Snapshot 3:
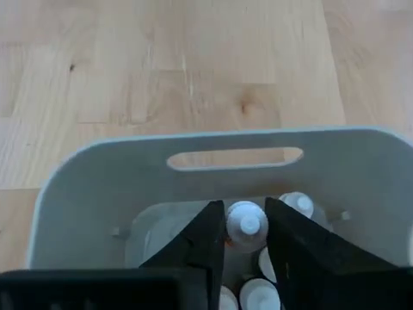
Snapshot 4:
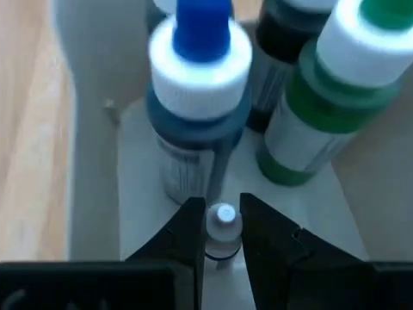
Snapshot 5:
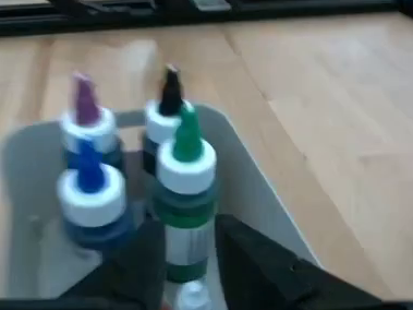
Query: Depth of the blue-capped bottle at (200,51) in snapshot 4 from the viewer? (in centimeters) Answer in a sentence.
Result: It's about 6.6 centimeters away.
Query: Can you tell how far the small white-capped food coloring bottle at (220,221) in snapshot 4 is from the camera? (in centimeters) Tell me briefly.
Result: Estimated at 9.4 centimeters.
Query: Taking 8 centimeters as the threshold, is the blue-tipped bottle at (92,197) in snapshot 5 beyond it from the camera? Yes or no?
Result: Yes
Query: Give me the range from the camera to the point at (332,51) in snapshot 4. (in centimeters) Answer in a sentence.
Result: It's 8.3 centimeters away.
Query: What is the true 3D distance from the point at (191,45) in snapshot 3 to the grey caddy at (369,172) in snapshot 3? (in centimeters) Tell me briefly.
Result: Close to 15.4 centimeters.
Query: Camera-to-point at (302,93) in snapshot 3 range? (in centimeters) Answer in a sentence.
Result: That's 19.5 centimeters.
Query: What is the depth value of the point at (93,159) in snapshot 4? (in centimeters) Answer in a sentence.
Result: Its depth is about 12.4 centimeters.
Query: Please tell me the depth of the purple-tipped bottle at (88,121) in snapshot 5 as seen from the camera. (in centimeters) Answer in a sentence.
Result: The purple-tipped bottle at (88,121) in snapshot 5 sits about 17.6 centimeters away.
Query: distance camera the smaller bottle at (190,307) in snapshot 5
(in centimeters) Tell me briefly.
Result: 17.9 centimeters.
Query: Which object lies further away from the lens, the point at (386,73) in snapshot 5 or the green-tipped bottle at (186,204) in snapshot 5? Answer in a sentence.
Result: The point at (386,73) in snapshot 5 is further.
